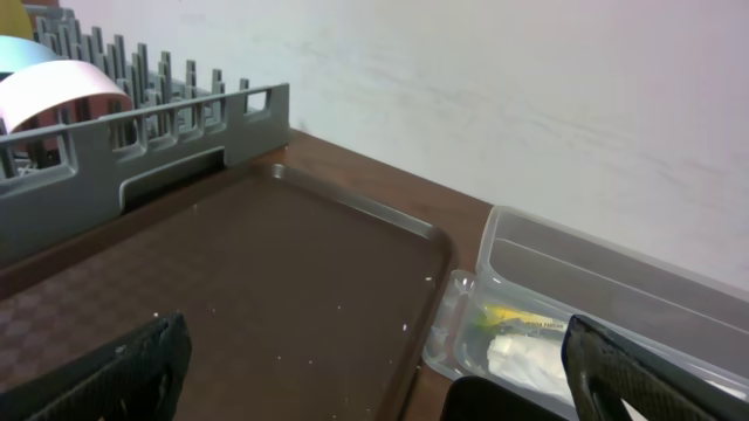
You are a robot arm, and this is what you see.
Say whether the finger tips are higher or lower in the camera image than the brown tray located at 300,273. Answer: lower
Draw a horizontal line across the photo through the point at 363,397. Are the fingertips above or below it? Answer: above
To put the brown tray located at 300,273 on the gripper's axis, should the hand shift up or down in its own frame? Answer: down
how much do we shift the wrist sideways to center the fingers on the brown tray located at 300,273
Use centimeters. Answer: 7.0 to the left
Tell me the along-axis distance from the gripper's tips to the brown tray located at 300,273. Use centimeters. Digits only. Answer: 23.4
